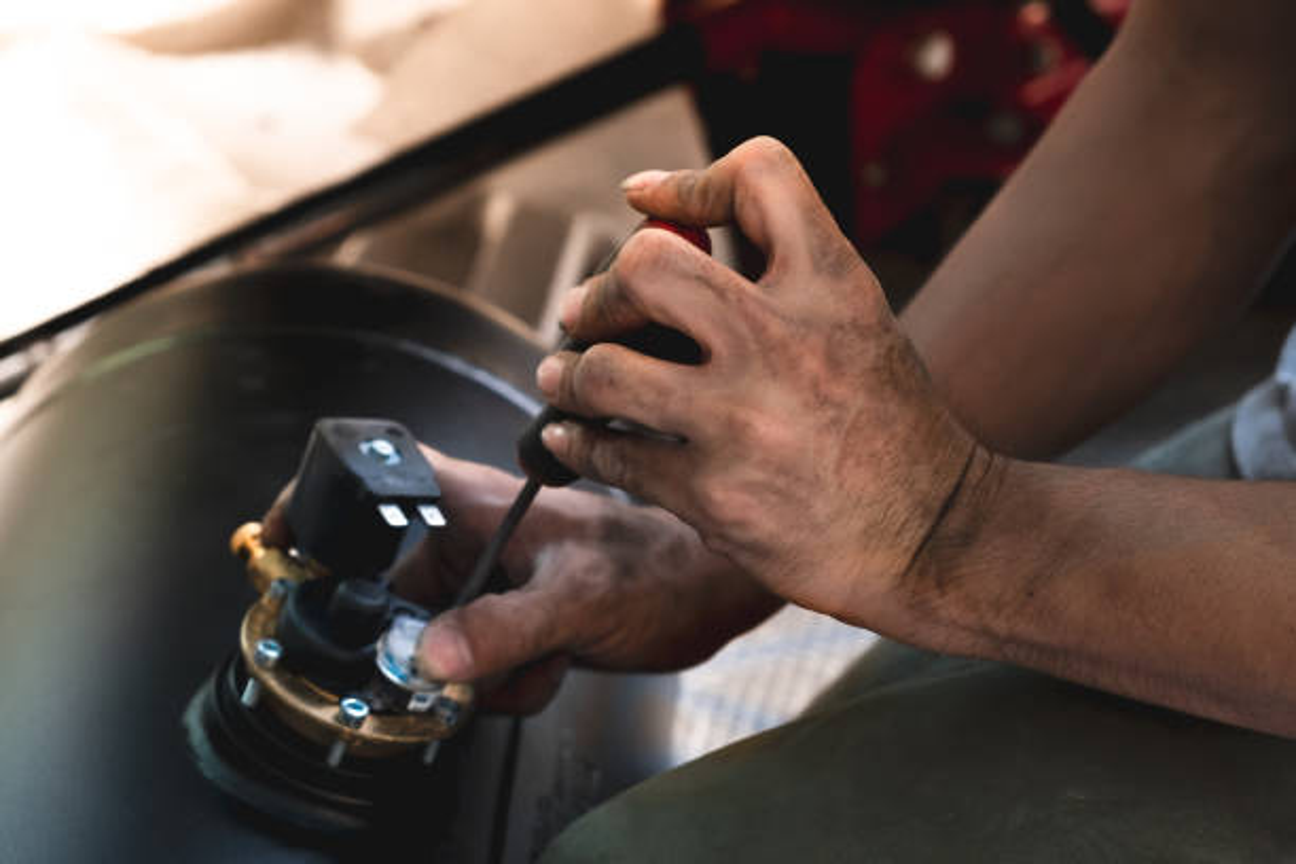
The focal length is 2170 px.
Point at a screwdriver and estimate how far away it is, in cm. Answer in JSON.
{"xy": [538, 452], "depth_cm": 72.8}
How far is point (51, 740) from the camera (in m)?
0.71
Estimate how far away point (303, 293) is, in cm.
98.1
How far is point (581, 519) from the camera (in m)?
0.85
